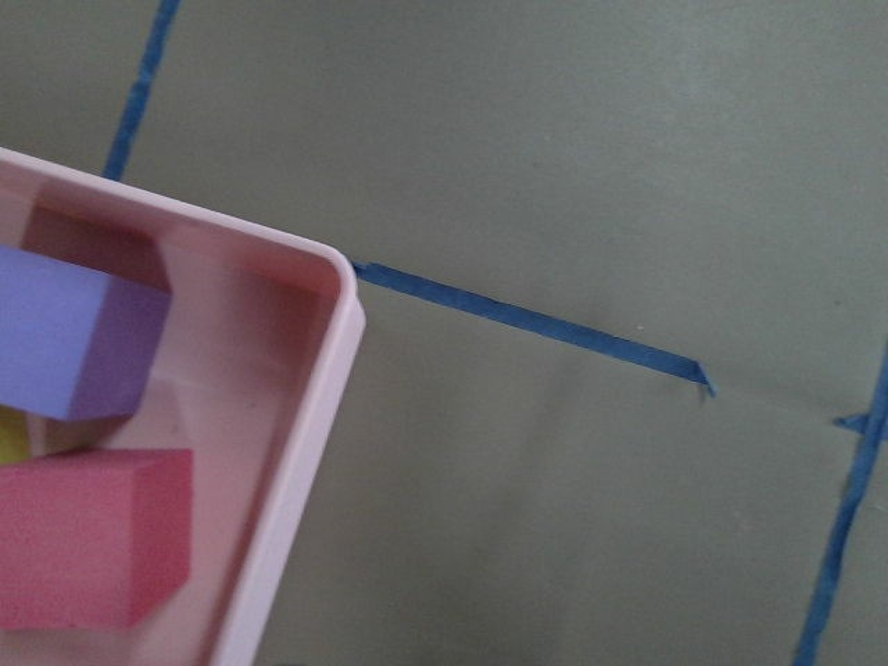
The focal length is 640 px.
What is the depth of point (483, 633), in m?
0.308
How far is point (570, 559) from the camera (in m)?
0.309
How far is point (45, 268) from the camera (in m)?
0.261
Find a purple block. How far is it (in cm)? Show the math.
Pixel: (81, 329)
Edges: (47, 415), (87, 267)
Span in pixels = sqrt((87 - 47)^2 + (415 - 267)^2) = 153 px
Physical span ≈ 6.1 cm
Distance = focal length * physical span / span in pixels = 640 * 6.1 / 153 = 25.5 cm
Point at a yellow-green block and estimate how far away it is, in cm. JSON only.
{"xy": [14, 426], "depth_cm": 30.6}
